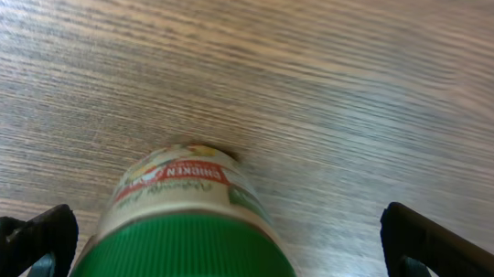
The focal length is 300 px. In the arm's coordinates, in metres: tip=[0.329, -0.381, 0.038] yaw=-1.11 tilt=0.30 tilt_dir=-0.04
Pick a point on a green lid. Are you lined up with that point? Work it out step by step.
Green lid: at (191, 247)
Going straight down, the gripper lands at: (227, 221)
Error right in the image ~ -0.012 m
Error up in the image ~ 0.008 m, after correcting for the viewing angle (in raw pixels, the point is below the landing spot)
Image right, in the arm's axes = (cos(yaw), sin(yaw)) = (cos(-1.11), sin(-1.11)) = (0.445, -0.896)
Image up, in the arm's axes = (-sin(yaw), cos(yaw)) = (0.896, 0.445)
Move = error right * image right + error up * image up = -0.012 * (0.445, -0.896) + 0.008 * (0.896, 0.445) = (0.002, 0.014) m
Target = tip + move = (0.329, -0.381) + (0.002, 0.014) = (0.331, -0.367) m
Distance to move = sqrt(0.002**2 + 0.014**2) = 0.014 m
Lined up (within 0.02 m)? 0.014 < 0.02, so yes
